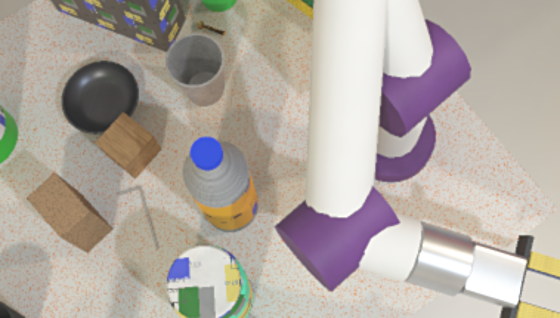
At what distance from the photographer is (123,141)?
83.9cm

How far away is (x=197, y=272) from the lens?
0.712 metres

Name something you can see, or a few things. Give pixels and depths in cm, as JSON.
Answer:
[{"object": "bowl", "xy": [99, 96], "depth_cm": 90.9}, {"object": "bottle", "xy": [220, 184], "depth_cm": 69.3}]

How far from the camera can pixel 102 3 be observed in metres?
0.861

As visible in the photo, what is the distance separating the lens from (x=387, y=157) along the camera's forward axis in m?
0.834

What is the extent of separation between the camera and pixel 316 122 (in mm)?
605

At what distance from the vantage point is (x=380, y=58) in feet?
1.927

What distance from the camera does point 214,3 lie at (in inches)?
36.08

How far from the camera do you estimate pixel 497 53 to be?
71.67 inches

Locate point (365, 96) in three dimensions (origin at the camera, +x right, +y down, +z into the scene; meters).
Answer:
(0.071, -0.052, 0.588)
